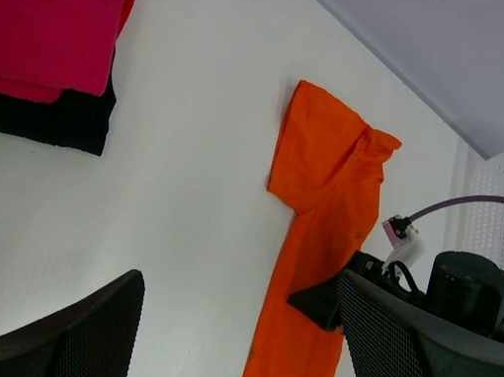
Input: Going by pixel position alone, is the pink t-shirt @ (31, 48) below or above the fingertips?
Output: above
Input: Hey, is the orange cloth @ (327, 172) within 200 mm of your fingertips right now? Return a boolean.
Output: false
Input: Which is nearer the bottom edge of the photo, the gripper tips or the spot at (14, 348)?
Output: the spot at (14, 348)
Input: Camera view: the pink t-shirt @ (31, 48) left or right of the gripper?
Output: left
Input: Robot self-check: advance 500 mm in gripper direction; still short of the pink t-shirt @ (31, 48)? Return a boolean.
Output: false
